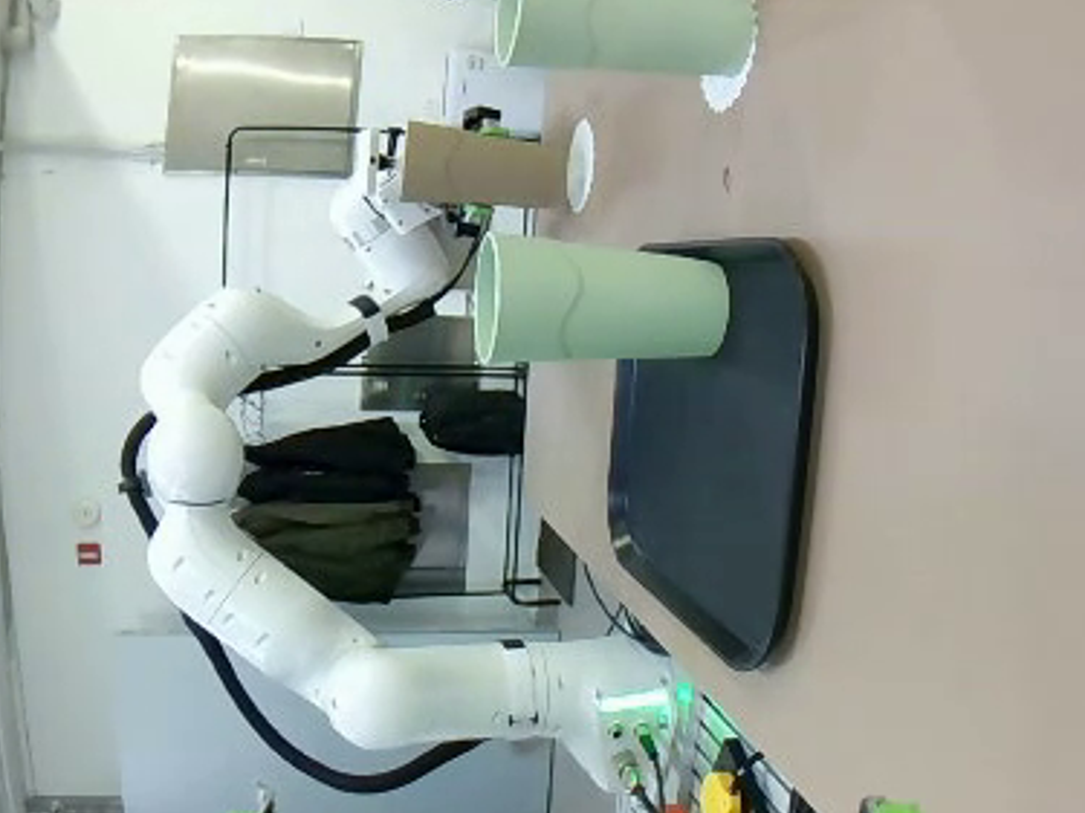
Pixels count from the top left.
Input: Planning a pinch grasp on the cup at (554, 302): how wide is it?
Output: approx. 2.7 inches
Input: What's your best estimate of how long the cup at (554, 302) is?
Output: approx. 6.6 inches
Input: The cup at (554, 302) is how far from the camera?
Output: approx. 25.0 inches
